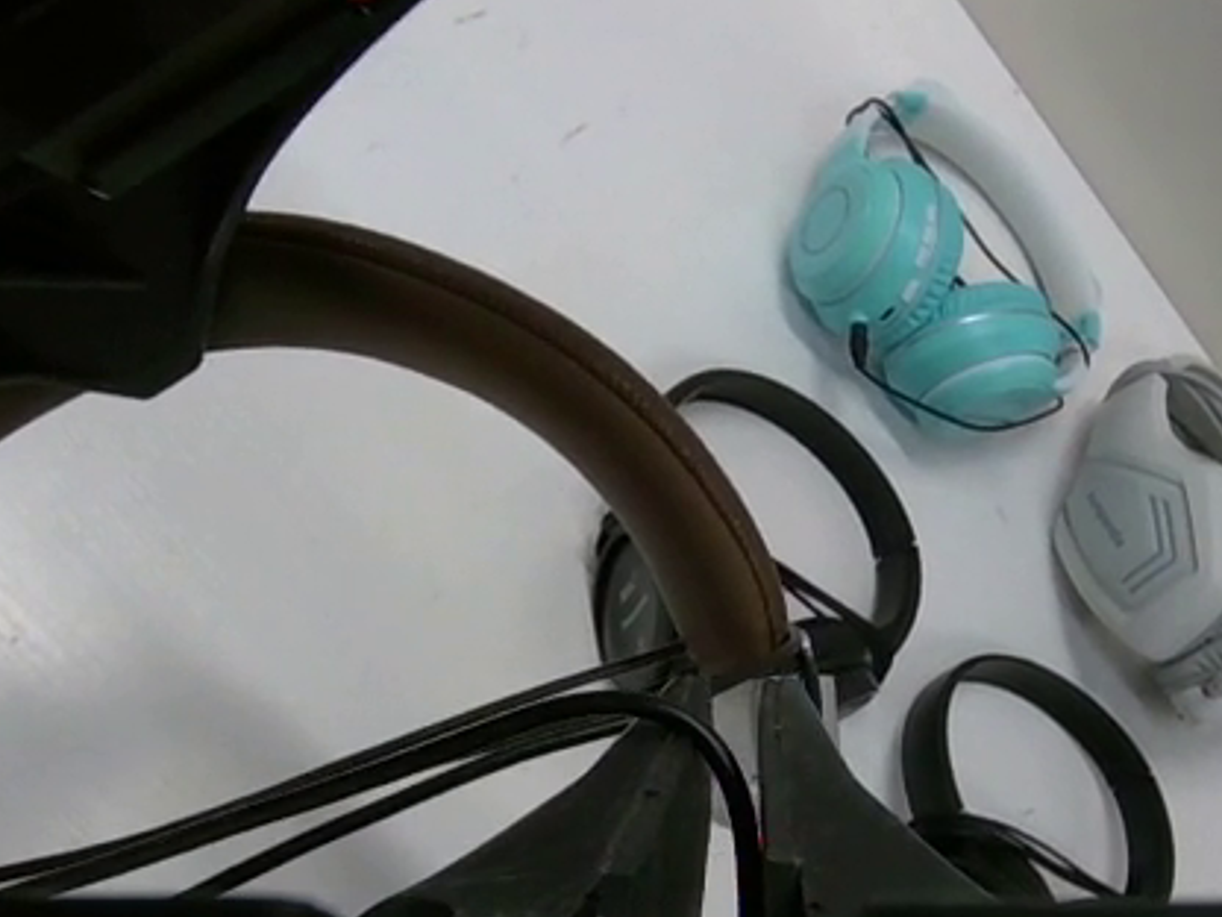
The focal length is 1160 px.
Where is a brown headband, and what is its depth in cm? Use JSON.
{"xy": [304, 280], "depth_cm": 17.3}
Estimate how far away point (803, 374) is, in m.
0.55
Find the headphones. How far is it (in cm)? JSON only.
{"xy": [976, 357], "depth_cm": 52.3}
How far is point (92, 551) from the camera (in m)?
0.36
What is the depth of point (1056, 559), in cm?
61.0
